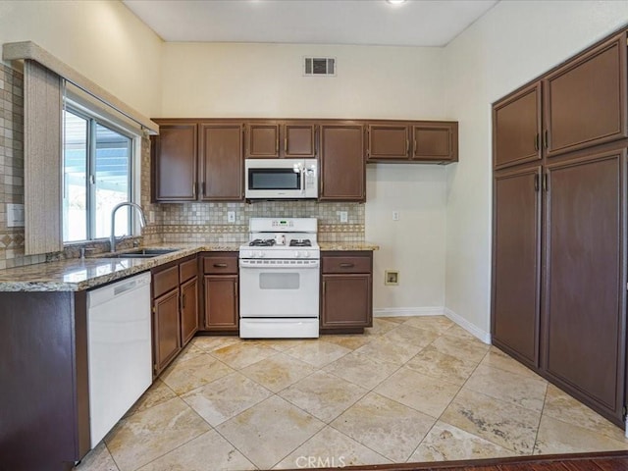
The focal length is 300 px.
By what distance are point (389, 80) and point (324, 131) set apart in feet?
3.56

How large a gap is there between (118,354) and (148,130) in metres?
2.20

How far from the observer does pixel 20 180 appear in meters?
1.70

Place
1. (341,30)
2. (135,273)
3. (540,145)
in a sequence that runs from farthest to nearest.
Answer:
(341,30), (540,145), (135,273)

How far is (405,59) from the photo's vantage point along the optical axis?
343 centimetres

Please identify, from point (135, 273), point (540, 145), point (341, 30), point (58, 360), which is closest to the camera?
point (58, 360)

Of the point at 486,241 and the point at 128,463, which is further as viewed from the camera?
the point at 486,241

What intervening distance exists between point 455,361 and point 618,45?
2.29 m

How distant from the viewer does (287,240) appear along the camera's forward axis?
3260 millimetres

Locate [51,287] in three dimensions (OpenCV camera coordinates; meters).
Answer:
(-1.13, 0.22, 1.28)

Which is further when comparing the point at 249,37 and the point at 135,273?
the point at 249,37

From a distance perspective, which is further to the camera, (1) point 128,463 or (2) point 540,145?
(2) point 540,145

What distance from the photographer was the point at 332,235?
3455 mm

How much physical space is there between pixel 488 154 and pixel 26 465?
370 cm

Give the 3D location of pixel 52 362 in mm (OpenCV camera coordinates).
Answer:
(-1150, 559, 1312)

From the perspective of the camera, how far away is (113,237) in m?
2.35

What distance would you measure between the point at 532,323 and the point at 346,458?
1778mm

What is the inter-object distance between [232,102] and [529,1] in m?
2.79

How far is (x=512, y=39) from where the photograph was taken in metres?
2.45

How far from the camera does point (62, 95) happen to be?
1841 millimetres

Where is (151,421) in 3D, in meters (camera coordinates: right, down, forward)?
(-0.93, 1.06, 1.71)

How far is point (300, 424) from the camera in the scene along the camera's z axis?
1681 millimetres

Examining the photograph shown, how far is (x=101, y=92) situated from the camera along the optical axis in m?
2.17
